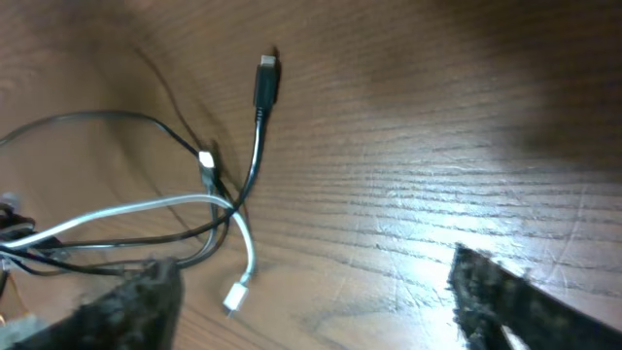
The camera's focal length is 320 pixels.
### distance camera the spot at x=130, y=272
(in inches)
13.8 in

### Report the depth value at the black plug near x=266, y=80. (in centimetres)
16.6 cm

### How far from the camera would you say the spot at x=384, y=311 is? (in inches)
6.8 in

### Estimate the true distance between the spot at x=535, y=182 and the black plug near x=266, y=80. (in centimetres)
12.9 cm

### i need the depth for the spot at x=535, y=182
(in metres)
0.117 m

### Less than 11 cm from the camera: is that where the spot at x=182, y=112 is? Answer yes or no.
no

